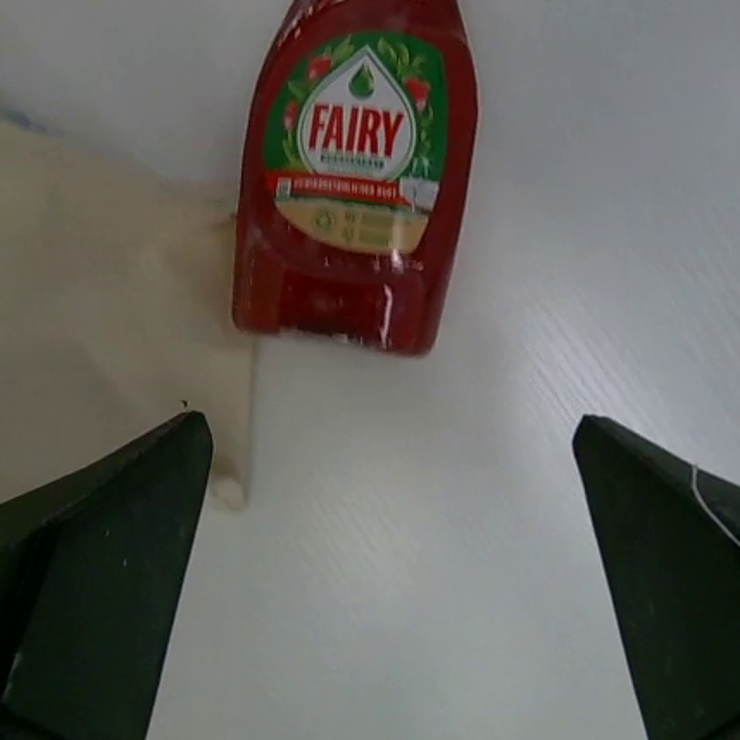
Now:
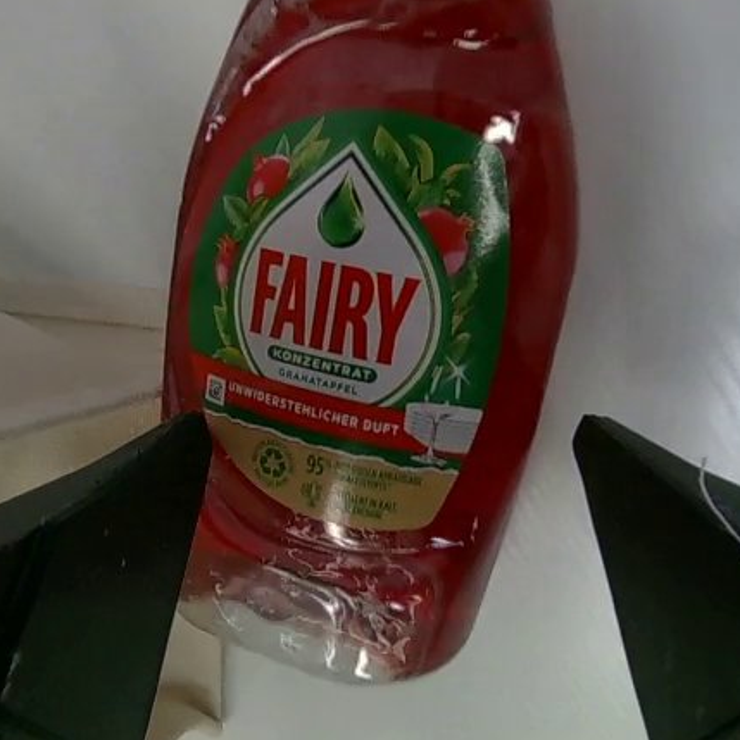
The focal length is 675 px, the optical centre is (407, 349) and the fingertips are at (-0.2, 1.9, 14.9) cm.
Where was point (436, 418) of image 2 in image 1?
[415, 187]
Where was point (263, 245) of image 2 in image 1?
[316, 102]
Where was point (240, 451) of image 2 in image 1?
[302, 218]
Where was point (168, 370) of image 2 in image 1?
[244, 188]
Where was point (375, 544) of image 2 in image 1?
[384, 264]
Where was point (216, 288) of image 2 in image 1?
[284, 131]
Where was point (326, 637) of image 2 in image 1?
[358, 324]
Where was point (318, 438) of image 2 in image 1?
[351, 203]
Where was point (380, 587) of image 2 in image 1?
[389, 289]
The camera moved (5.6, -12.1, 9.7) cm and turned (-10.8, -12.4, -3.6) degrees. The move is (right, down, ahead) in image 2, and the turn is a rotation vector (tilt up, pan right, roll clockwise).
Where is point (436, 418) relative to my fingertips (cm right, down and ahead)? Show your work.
In image 1: (415, 187)
Lens distortion: small
With the camera's turn undone = (415, 187) rotated by (10.8, 12.4, 3.6) degrees = (585, 43)
Parallax in y = 43 − 418 = -375 px
Pixels from centre = 43 − 349 = -306 px
Depth = (focal length × move down − pixels from centre × move ahead) / parallax = (675 × (-12.1) − (-306) × 9.7) / (-375) = (-8167.5 − (-2968.2)) / (-375) = -5199.3 / (-375) = 13.9 cm
Right of the camera = (x − centre x) × depth / focal length = (436 − 407) × 13.9 / 675 = 0.6 cm
Down from the camera = (y − centre y) × depth / focal length = (418 − 349) × 13.9 / 675 = 1.4 cm
From the fingertips = (right, down, depth) − fingertips = (0.6, 1.4, 13.9) − (-0.2, 1.9, 14.9) = (0.8, -0.5, -1.0) cm
Between the fingers? maybe
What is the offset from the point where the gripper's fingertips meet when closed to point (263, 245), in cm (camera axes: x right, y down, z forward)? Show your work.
In image 1: (316, 102)
Lens distortion: small
With the camera's turn undone = (316, 102) rotated by (10.8, 12.4, 3.6) degrees = (483, -55)
Parallax in y = -55 − 245 = -300 px
Pixels from centre = -55 − 349 = -404 px
Depth = (focal length × move down − pixels from centre × move ahead) / parallax = (675 × (-12.1) − (-404) × 9.7) / (-300) = (-8167.5 − (-3918.8)) / (-300) = -4248.7 / (-300) = 14.2 cm
Right of the camera = (x − centre x) × depth / focal length = (263 − 407) × 14.2 / 675 = -3.0 cm
Down from the camera = (y − centre y) × depth / focal length = (245 − 349) × 14.2 / 675 = -2.2 cm
From the fingertips = (right, down, depth) − fingertips = (-3.0, -2.2, 14.2) − (-0.2, 1.9, 14.9) = (-2.8, -4.1, -0.7) cm
Between the fingers? no
